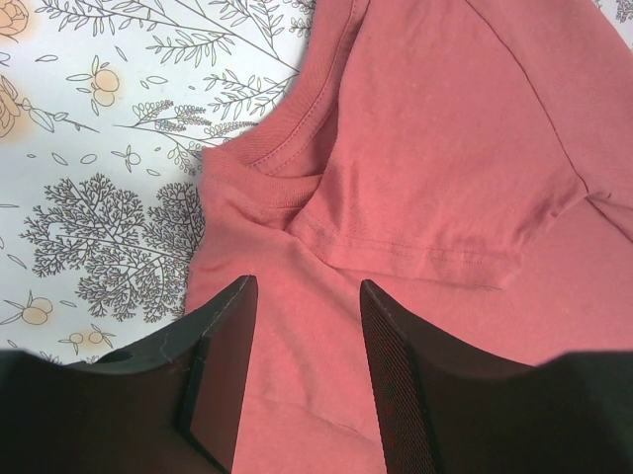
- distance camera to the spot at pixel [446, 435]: 58 mm
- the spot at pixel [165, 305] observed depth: 213 mm
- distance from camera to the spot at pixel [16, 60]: 166 mm
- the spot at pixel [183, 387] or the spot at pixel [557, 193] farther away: The spot at pixel [557, 193]
